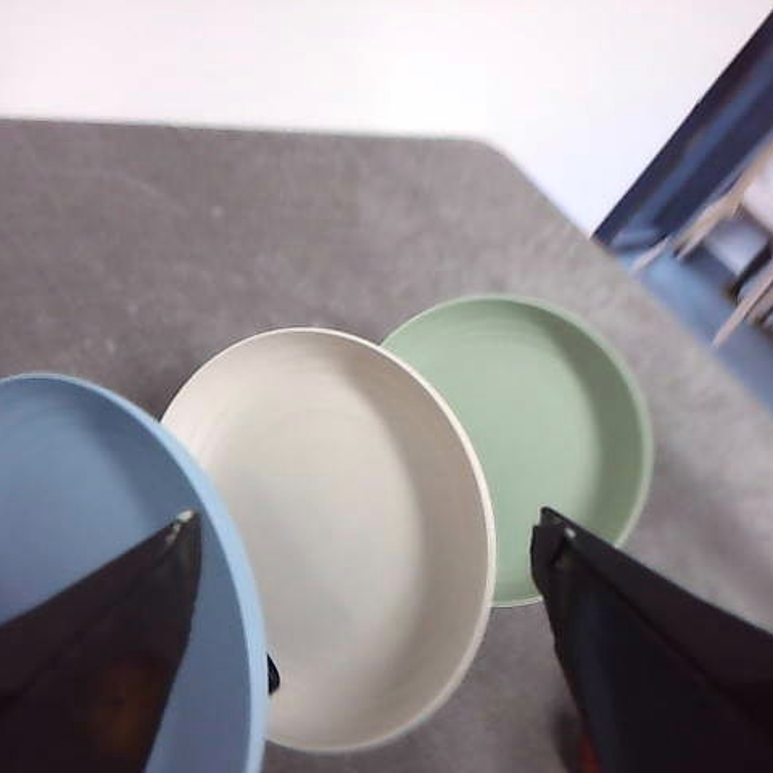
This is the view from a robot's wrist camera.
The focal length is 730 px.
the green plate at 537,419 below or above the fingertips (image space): Above.
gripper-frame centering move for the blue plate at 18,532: Left by 0.148 m / down by 0.094 m.
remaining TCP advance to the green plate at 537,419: 0.351 m.
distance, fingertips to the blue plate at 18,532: 0.233 m.
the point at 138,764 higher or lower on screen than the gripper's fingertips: Lower.
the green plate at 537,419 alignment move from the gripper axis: Right by 0.116 m / down by 0.126 m.
